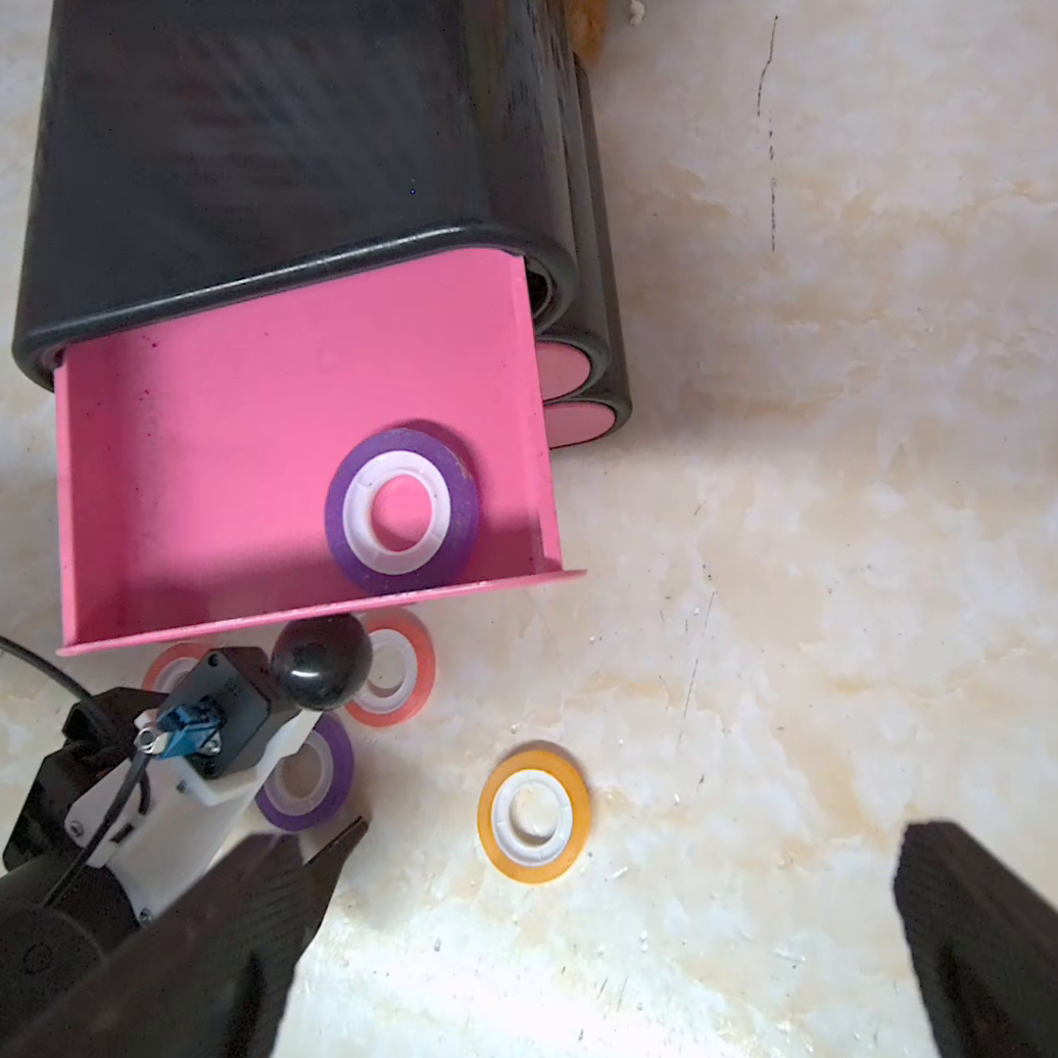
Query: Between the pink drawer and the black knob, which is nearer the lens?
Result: black knob
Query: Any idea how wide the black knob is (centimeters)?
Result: 3.0
